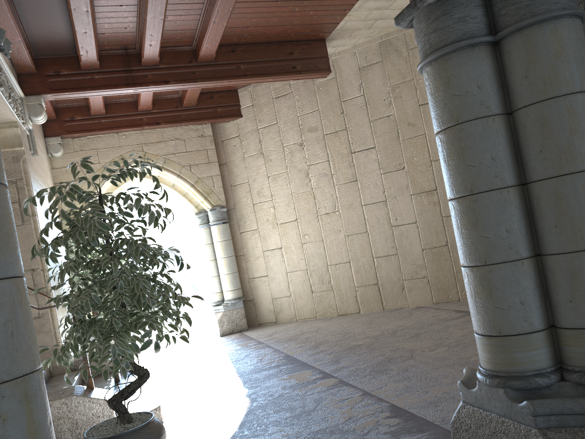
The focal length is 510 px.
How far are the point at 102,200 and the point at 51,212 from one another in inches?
12.4

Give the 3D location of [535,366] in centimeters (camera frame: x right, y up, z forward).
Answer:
(76, -39, 159)

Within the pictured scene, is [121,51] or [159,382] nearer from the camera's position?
[159,382]

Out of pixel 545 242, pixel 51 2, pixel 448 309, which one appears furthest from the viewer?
pixel 448 309

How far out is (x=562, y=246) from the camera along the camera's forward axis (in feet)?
5.03

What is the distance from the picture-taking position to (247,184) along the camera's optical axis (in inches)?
282

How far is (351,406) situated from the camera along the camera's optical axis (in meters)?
3.04

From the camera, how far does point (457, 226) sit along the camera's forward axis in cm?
171

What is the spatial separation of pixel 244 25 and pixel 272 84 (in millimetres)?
1704

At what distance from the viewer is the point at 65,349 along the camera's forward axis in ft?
7.77

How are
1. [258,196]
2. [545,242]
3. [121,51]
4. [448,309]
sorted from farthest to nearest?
[258,196]
[448,309]
[121,51]
[545,242]

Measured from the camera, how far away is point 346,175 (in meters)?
6.51

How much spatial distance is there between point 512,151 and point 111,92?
4.62 meters

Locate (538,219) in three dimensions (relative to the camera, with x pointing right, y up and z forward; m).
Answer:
(0.77, 0.07, 1.59)

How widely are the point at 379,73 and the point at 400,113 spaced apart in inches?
22.5

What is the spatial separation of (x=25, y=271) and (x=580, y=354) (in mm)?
4297

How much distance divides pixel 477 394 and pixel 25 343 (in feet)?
4.64

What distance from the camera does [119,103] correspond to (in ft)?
21.6

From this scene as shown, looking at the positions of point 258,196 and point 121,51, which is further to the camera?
point 258,196

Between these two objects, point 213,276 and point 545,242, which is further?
point 213,276

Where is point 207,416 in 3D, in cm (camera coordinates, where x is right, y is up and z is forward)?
(-57, -116, 340)

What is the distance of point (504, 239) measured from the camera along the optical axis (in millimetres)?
1598

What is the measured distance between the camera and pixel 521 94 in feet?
5.13
